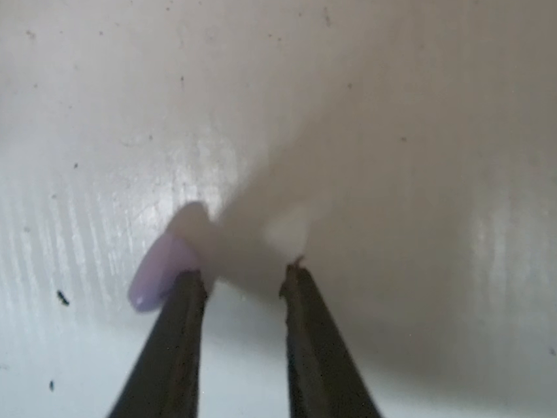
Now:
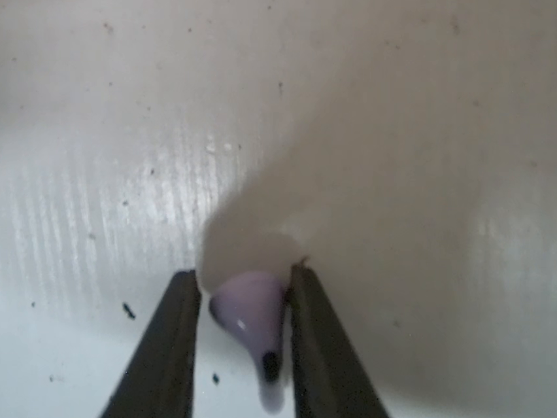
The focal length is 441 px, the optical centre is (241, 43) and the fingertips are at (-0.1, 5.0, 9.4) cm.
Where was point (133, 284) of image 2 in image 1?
[68, 272]
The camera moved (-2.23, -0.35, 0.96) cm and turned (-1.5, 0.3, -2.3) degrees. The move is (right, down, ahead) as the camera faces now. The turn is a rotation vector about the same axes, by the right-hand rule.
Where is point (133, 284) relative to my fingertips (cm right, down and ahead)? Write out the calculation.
Same point in image 1: (68, 272)
Lens distortion: small
Without the rotation = (68, 272) rotated by (1.5, -0.3, 2.3) degrees = (59, 251)
Disparity in x = 59 - 133 = -74 px
Pixels from centre = 59 - 241 = -182 px
Depth = (focal length × move right - pixels from centre × move ahead) / disparity = (441 × (-2.23) - (-182) × 0.96) / (-74) = (-983.43 - (-174.72)) / (-74) = -808.71 / (-74) = 10.9 cm
Right of the camera ≈ -2.7 cm
Down from the camera ≈ 5.6 cm
Offset = (right, down, depth) - fingertips = (-2.7, 5.6, 10.9) - (-0.1, 5.0, 9.4) = (-2.6, 0.6, 1.5) cm
Between the fingers? maybe
